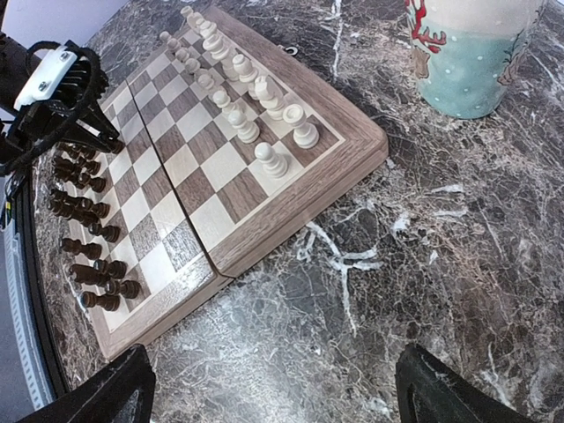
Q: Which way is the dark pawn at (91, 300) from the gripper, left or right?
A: left
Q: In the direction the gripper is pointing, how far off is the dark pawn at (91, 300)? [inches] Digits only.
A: 3.5
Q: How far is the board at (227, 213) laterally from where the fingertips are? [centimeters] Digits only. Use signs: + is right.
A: -3.3
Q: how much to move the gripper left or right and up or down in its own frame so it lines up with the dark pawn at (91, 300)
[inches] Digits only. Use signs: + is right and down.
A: (-5.7, 2.4)
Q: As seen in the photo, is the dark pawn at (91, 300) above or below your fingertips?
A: above
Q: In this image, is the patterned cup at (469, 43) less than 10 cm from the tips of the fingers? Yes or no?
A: no
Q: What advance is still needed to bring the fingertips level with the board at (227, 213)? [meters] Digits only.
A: 0.124
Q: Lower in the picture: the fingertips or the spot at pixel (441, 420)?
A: the spot at pixel (441, 420)
